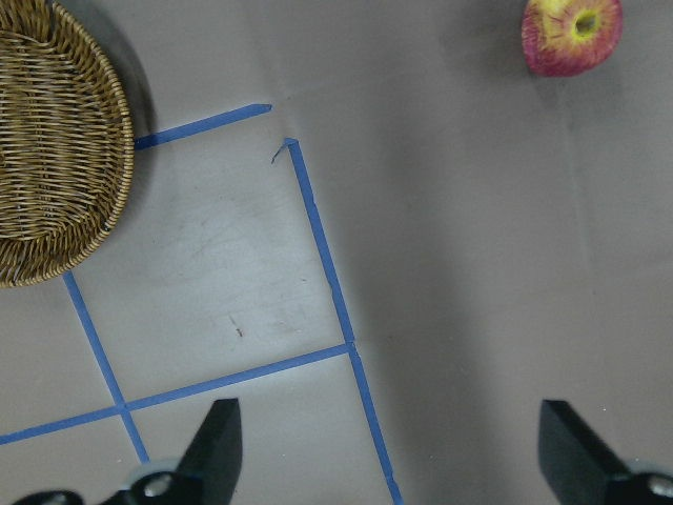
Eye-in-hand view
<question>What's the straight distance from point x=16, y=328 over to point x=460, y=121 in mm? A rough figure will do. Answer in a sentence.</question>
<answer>Point x=16, y=328 and point x=460, y=121 sit about 456 mm from each other.</answer>
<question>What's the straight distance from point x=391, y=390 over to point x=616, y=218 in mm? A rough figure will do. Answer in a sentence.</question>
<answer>Point x=391, y=390 and point x=616, y=218 sit about 270 mm from each other.</answer>
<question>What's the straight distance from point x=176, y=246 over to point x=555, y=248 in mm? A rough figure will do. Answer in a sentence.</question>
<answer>Point x=176, y=246 and point x=555, y=248 sit about 354 mm from each other.</answer>
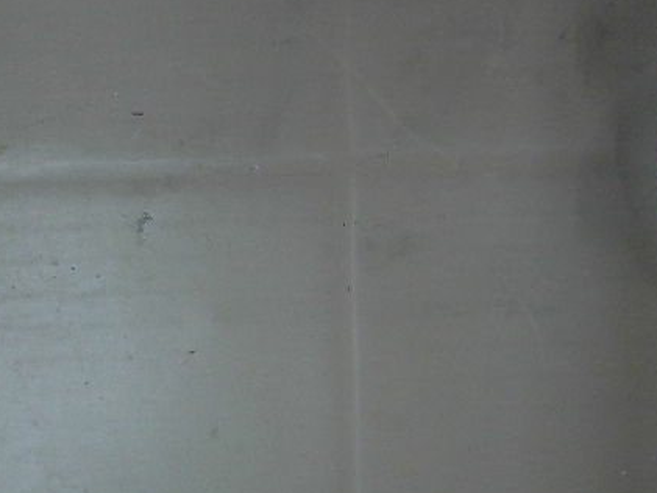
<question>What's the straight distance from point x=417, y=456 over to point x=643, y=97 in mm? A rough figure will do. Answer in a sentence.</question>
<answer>Point x=417, y=456 and point x=643, y=97 sit about 243 mm from each other.</answer>
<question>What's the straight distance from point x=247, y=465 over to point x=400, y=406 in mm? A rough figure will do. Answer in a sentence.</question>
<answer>Point x=247, y=465 and point x=400, y=406 sit about 99 mm from each other.</answer>
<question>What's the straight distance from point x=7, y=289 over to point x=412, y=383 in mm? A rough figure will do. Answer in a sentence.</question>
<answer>Point x=7, y=289 and point x=412, y=383 sit about 243 mm from each other.</answer>
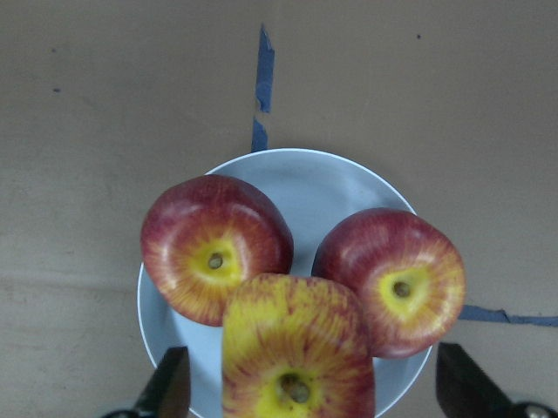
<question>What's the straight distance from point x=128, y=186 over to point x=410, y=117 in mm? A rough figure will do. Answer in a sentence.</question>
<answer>Point x=128, y=186 and point x=410, y=117 sit about 182 mm from each other.</answer>
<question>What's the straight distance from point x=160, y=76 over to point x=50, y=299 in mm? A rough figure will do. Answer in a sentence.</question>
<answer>Point x=160, y=76 and point x=50, y=299 sit about 158 mm from each other.</answer>
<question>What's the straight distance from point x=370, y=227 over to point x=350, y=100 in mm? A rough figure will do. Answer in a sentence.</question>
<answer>Point x=370, y=227 and point x=350, y=100 sit about 96 mm from each other.</answer>
